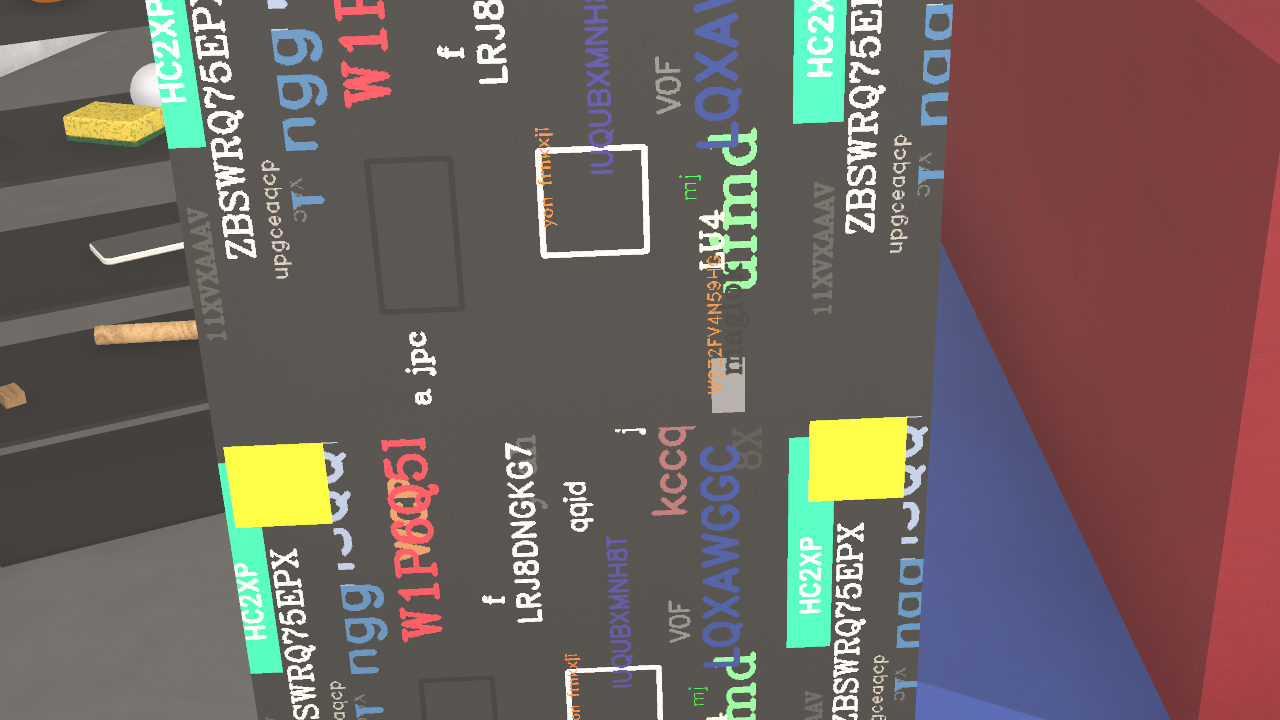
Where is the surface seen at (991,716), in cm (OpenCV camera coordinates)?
(6.2, 6.3, 29.7)

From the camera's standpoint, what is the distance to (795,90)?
19.3cm

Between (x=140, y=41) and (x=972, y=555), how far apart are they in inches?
162.78

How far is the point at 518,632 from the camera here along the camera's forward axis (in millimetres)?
224

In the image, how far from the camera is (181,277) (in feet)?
6.429

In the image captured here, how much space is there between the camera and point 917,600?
22.5cm

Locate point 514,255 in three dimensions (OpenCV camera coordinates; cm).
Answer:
(-1.5, -1.3, 20.1)

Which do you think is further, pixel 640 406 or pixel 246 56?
pixel 640 406

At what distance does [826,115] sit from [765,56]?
0.033 ft

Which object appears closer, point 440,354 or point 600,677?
point 440,354

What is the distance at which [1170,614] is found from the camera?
0.961 ft

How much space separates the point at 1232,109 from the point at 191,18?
156mm

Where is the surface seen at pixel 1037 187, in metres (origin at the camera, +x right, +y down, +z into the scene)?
(0.090, -0.039, 0.379)

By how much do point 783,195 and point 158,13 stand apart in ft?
0.243

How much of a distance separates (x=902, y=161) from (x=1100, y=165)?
0.144 m

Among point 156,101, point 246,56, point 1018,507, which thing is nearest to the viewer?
point 246,56

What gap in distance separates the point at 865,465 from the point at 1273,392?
7.8 cm

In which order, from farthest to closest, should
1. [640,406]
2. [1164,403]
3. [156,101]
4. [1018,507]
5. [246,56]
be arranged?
[156,101] → [1018,507] → [1164,403] → [640,406] → [246,56]

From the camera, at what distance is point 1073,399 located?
1.160 feet

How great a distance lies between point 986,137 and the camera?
43.2 cm

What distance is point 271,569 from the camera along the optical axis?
0.218 metres

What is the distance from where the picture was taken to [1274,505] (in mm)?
262
